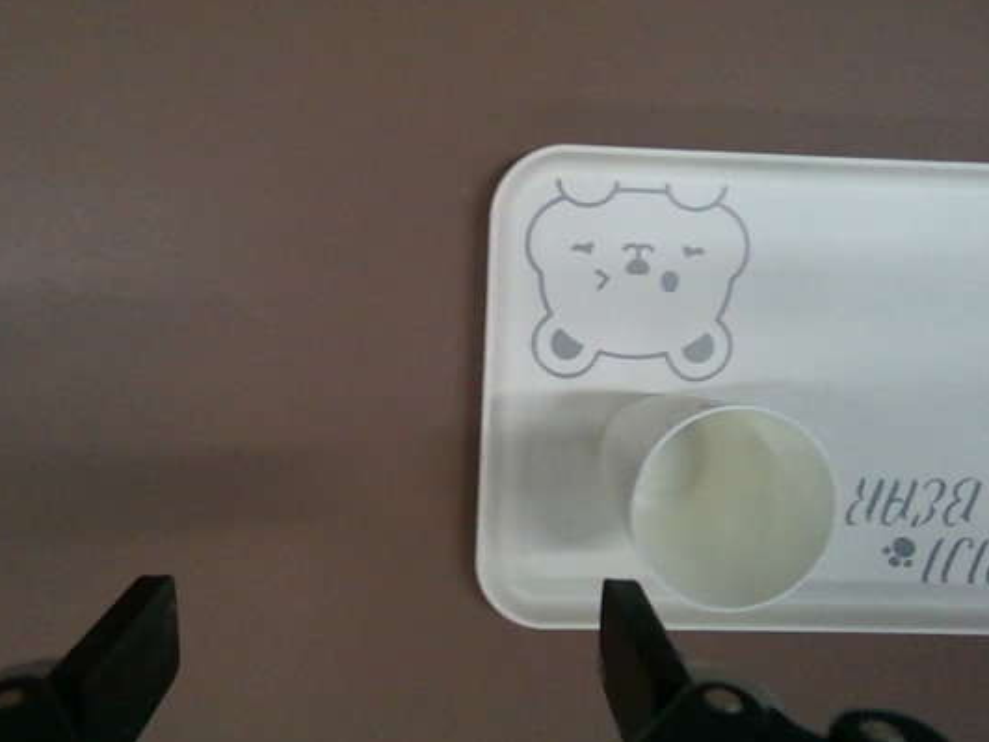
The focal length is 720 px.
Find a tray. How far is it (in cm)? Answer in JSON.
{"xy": [839, 294], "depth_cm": 33.5}
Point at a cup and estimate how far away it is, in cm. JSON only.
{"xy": [722, 486], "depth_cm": 33.5}
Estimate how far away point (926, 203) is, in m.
0.332
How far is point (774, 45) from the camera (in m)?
0.326
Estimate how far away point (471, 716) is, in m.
0.350
